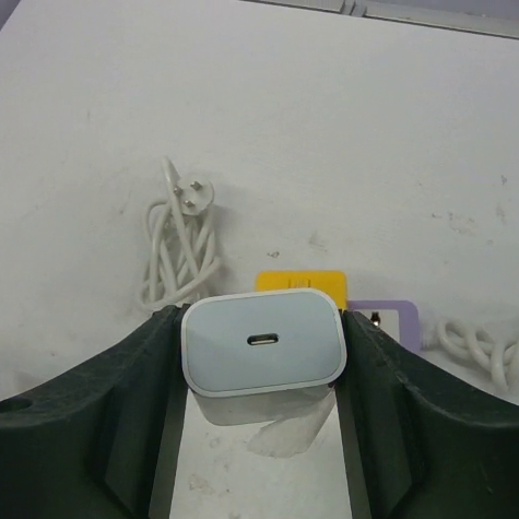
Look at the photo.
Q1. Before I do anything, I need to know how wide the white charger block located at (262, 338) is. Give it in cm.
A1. Approx. 4.2 centimeters.

